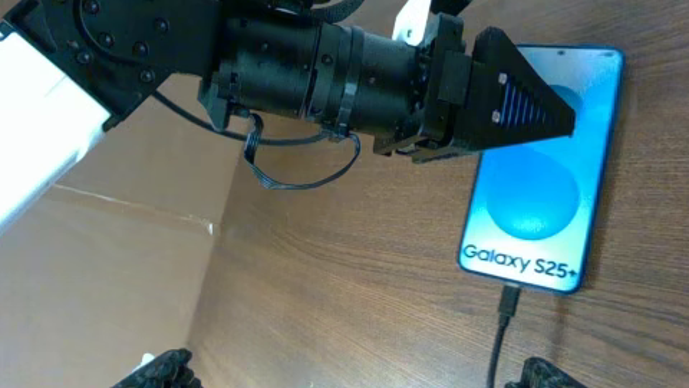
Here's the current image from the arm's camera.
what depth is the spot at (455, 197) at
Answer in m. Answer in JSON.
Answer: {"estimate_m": 0.387}
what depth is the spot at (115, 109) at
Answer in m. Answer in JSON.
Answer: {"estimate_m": 0.210}
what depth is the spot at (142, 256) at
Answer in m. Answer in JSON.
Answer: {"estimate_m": 0.834}
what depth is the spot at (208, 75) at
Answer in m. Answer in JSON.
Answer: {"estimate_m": 0.222}
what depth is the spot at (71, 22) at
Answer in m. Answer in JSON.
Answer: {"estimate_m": 0.195}
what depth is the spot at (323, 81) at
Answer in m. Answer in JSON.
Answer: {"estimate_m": 0.239}
